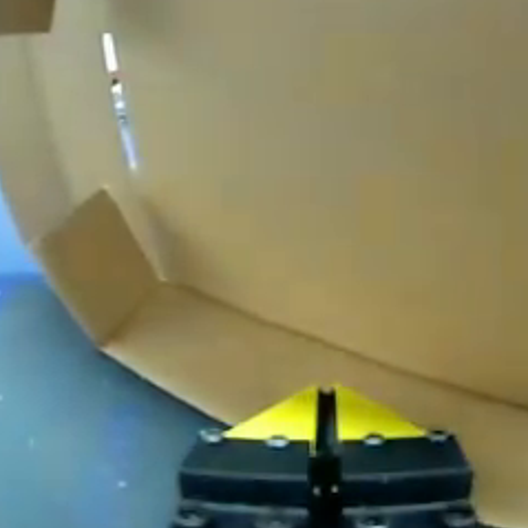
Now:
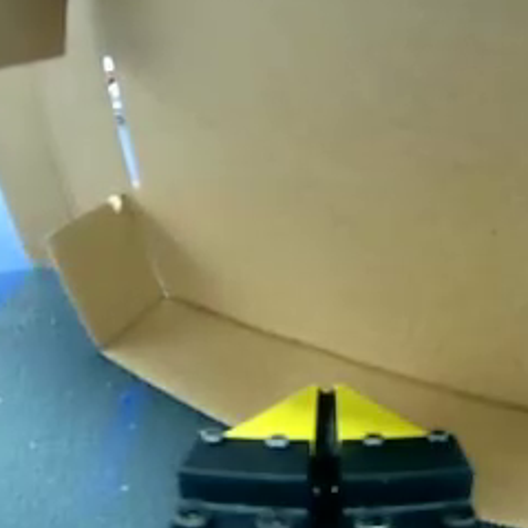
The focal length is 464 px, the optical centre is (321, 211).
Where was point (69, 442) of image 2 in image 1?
[69, 441]
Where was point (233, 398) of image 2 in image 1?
[233, 397]
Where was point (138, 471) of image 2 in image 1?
[137, 470]
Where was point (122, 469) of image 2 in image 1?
[121, 467]
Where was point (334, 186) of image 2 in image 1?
[333, 183]
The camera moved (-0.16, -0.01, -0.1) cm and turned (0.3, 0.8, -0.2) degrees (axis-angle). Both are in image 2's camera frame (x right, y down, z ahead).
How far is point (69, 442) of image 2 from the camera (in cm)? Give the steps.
In image 1: (69, 441)
Lens distortion: too large to triangulate
Estimated depth: about 10.5 cm
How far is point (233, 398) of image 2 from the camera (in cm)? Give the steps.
In image 1: (233, 397)
Lens distortion: too large to triangulate
Estimated depth: about 12.1 cm
